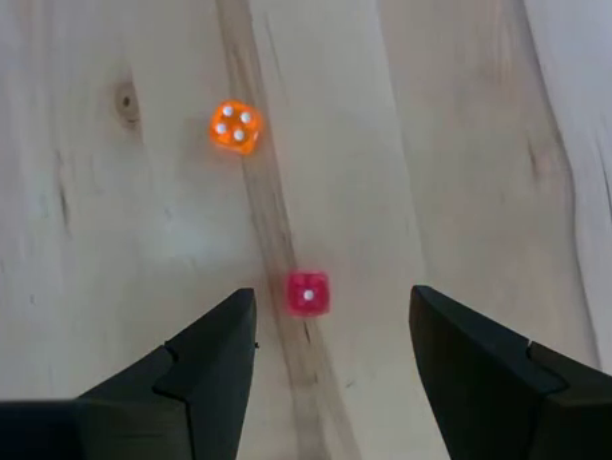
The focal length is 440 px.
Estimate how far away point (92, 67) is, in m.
0.151
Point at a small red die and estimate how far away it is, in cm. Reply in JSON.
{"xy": [308, 289], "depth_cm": 14.0}
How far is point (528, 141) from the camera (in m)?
0.154
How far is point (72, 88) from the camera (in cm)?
15.1
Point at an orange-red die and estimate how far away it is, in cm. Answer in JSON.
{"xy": [237, 119], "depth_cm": 13.9}
